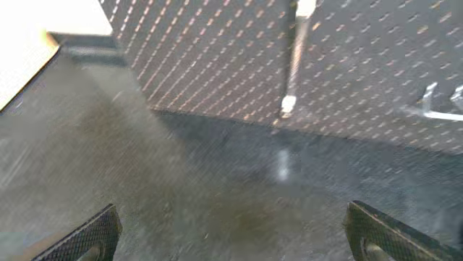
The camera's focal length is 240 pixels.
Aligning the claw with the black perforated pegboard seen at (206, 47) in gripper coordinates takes 4.6 cm to the left and 3.2 cm up.
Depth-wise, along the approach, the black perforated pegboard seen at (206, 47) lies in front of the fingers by 27.4 cm.
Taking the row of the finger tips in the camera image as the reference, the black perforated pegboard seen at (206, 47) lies above it.
